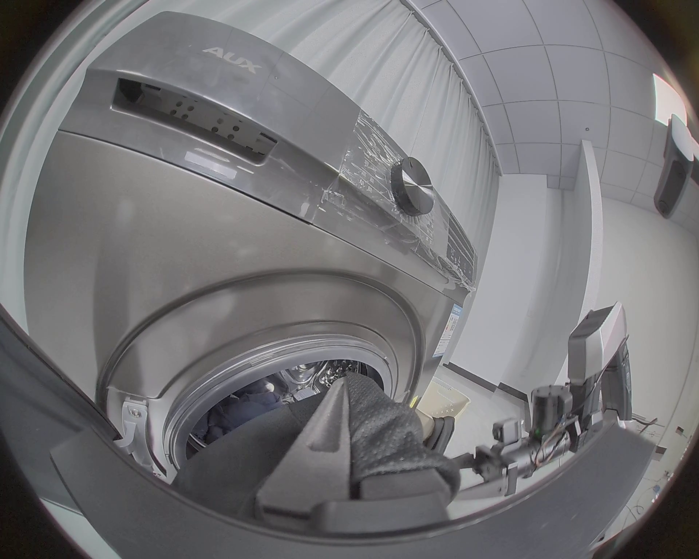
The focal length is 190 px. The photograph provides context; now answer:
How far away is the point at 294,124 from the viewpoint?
9.9 cm

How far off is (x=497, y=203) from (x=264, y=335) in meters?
3.212

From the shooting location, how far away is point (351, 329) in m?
0.194

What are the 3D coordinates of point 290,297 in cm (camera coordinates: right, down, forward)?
(-4.6, 1.5, 14.8)

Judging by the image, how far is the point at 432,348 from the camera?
1.053ft

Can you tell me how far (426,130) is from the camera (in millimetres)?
991

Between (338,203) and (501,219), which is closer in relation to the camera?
(338,203)

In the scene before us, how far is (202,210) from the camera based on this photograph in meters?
0.089

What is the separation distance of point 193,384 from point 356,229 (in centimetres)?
18.4

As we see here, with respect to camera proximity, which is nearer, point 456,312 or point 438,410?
point 456,312

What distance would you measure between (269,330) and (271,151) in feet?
0.429

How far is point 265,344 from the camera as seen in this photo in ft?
0.474

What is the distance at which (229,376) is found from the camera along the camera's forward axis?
126 mm

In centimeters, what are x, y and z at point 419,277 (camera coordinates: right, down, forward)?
(8.8, -0.2, 22.5)

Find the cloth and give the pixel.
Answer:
(386, 437)

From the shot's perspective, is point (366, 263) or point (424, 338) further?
point (424, 338)

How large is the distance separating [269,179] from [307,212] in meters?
0.033

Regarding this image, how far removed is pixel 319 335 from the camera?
16.9 centimetres
